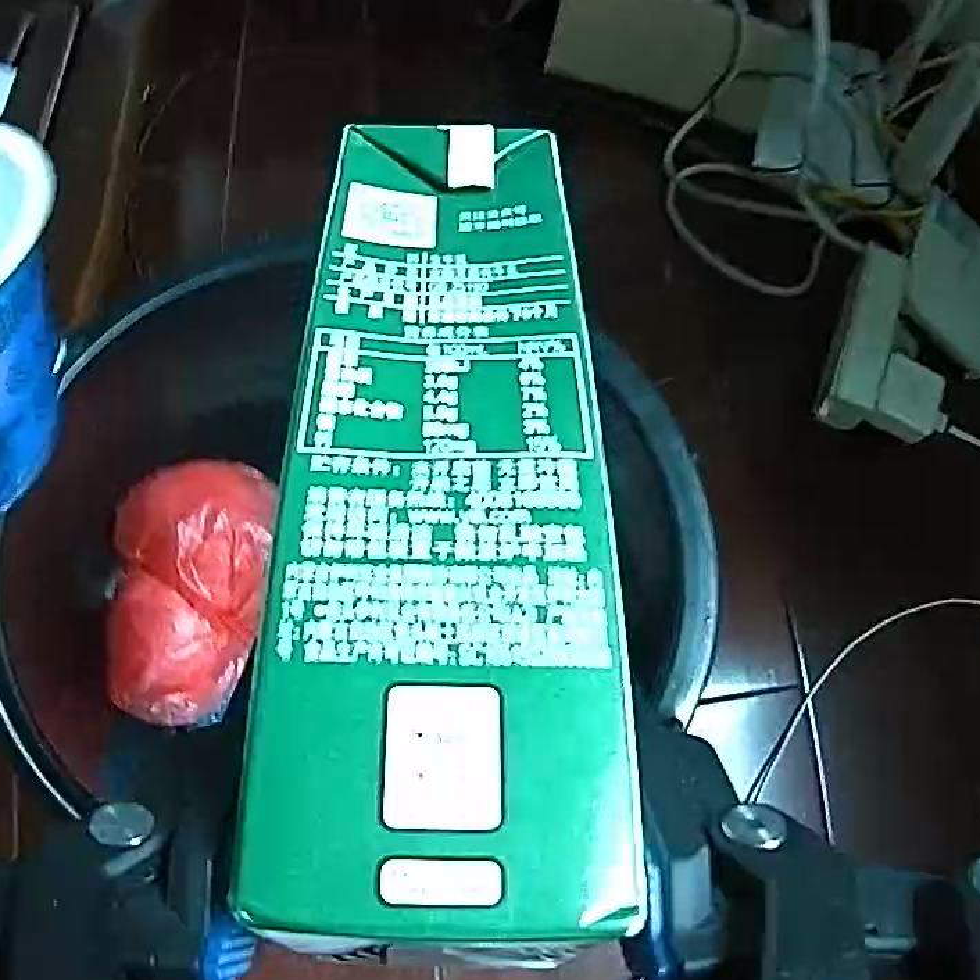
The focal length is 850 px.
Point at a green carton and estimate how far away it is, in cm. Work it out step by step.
Position in the image: (443, 517)
Edges: (278, 529), (617, 551)
Span in pixels = sqrt((617 - 278)**2 + (551 - 529)**2) = 340 px
Physical span ~ 3.7 cm
Depth = focal length * physical span / span in pixels = 850 * 3.7 / 340 = 9.2 cm
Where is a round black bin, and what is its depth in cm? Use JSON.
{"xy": [683, 517], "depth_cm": 26.5}
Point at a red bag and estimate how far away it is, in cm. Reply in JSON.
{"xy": [190, 592], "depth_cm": 32.0}
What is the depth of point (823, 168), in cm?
63.7
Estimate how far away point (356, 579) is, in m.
0.09
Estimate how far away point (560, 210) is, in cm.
12.9
